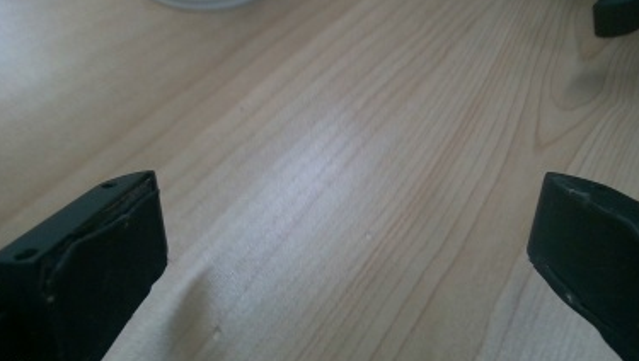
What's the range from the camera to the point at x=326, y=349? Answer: 10.2 cm
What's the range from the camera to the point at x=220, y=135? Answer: 13.9 cm
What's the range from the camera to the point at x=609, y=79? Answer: 17.6 cm
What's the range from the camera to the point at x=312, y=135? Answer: 14.3 cm
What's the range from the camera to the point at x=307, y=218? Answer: 12.3 cm
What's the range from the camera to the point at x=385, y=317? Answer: 10.8 cm
